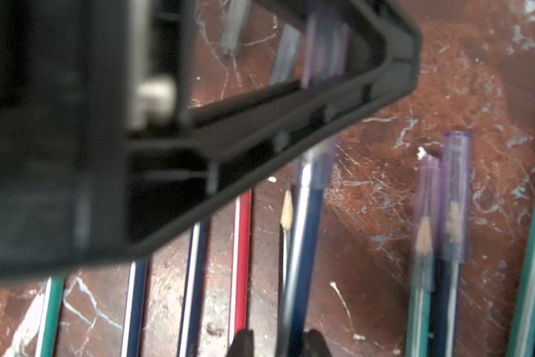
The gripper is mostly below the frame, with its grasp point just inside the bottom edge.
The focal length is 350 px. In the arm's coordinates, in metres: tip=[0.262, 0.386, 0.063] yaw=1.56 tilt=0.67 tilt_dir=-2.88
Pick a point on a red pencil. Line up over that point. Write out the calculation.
Red pencil: pixel (243, 273)
Spot straight below the gripper: (279, 342)
Error right in the picture ≈ -0.025 m
Error up in the picture ≈ 0.010 m
Picture right, in the arm's axes = (cos(yaw), sin(yaw)) = (cos(1.56), sin(1.56)) = (0.011, 1.000)
Picture up, in the arm's axes = (-sin(yaw), cos(yaw)) = (-1.000, 0.011)
Move = error right × picture right + error up × picture up = -0.025 × (0.011, 1.000) + 0.010 × (-1.000, 0.011) = (-0.010, -0.025) m
Goal = tip + move = (0.262, 0.386) + (-0.010, -0.025) = (0.252, 0.361) m
Length of the move = √((-0.010)² + (-0.025)²) = 0.027 m
Lined up before moving (within 0.02 m)? 0.027 ≥ 0.02, so no
